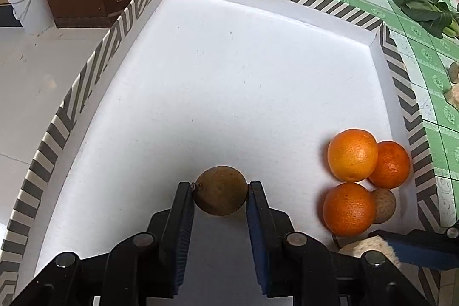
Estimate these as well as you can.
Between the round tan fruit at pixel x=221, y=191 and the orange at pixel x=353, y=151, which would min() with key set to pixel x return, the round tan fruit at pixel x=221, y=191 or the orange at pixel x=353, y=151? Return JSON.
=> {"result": "the round tan fruit"}
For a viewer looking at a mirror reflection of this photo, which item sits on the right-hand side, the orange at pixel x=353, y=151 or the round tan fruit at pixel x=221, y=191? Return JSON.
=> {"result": "the round tan fruit"}
